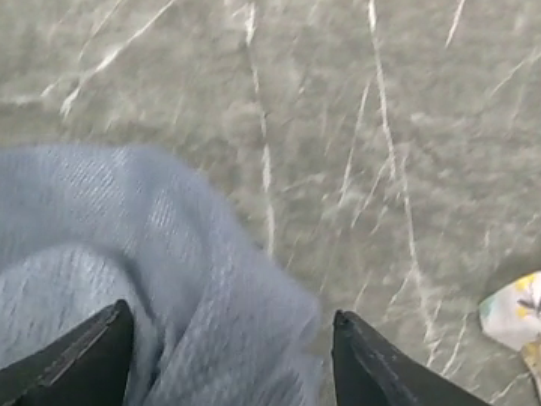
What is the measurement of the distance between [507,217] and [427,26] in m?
0.165

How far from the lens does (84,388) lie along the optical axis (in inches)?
4.22

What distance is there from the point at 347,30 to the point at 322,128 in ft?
0.275

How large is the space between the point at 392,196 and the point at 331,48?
0.400 ft

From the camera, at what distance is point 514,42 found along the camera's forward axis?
19.84 inches

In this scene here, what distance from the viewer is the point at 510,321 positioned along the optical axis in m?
0.417

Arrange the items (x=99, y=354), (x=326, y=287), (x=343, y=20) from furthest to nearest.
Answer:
(x=343, y=20) > (x=326, y=287) > (x=99, y=354)

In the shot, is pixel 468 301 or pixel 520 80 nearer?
pixel 468 301

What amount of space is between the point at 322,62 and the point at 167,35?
0.117 m

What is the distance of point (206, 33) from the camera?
43.9cm

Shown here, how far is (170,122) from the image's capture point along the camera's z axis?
41.7cm

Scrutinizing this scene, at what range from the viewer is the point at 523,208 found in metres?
0.472

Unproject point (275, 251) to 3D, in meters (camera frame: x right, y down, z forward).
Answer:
(0.004, 0.035, 0.415)

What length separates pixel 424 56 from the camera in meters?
0.479

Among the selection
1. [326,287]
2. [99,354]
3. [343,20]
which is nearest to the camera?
[99,354]

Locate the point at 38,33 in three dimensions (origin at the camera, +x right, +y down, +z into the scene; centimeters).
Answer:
(-16.0, -11.6, 40.9)

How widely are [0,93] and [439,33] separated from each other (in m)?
0.336

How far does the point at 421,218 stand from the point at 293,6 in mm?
188

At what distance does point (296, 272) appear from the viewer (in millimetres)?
416

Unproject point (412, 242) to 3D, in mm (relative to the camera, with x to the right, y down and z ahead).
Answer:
(106, 30, 443)

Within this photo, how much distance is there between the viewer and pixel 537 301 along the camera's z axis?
0.405 m

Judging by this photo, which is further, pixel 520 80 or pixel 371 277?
pixel 520 80
